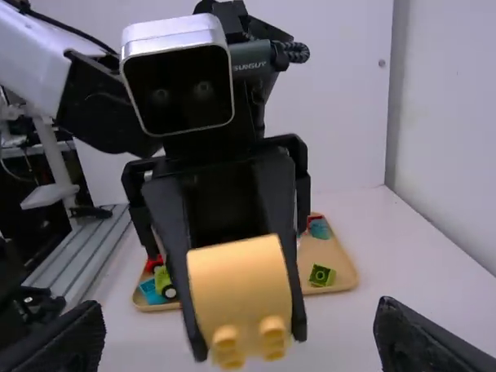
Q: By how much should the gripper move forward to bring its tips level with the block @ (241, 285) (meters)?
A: 0.012 meters or so.
